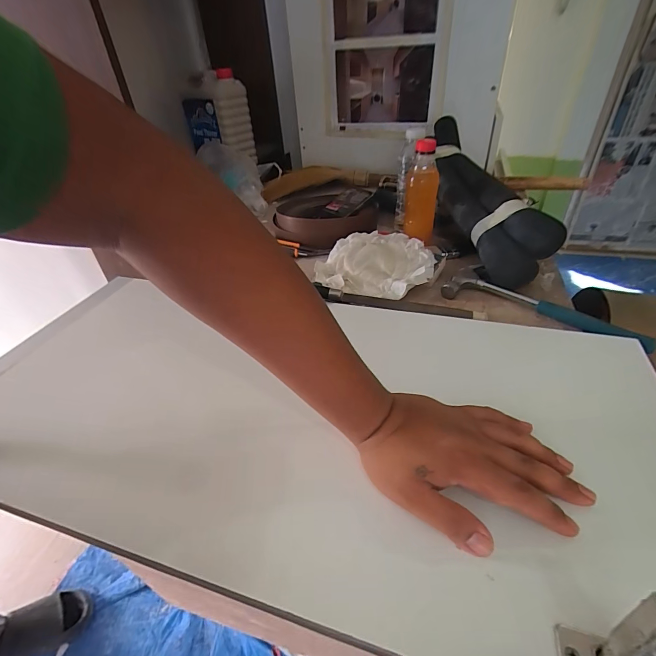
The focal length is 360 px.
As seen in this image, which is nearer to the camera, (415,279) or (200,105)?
(415,279)

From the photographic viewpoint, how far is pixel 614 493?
277mm

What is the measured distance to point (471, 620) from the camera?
0.221m

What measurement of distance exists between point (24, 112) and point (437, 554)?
13.35 inches

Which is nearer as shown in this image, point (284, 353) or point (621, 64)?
point (284, 353)

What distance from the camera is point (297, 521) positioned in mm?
279

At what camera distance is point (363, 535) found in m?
0.267

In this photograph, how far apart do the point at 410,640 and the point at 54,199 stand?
1.027ft

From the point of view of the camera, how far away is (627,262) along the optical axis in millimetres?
1937

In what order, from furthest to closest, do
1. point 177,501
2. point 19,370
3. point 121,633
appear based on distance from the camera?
point 121,633 > point 19,370 > point 177,501

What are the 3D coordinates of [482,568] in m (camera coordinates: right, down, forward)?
(0.105, 0.164, 0.242)

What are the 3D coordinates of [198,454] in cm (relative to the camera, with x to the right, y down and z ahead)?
(-12.1, 11.8, 33.2)

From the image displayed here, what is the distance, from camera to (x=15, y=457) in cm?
33.8

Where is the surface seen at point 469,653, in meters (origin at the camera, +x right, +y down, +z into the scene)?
(0.083, 0.191, 0.209)

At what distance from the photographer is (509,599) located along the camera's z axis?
228 mm

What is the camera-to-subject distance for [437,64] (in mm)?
889

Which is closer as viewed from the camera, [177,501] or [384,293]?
[177,501]

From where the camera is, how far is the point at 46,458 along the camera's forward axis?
0.334 meters

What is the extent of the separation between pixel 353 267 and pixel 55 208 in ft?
1.424

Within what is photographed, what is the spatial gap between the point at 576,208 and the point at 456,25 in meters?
1.584

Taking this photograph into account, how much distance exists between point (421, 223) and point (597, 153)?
1811 mm

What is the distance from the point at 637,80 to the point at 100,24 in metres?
2.170

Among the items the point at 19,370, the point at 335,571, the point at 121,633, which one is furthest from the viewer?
the point at 121,633
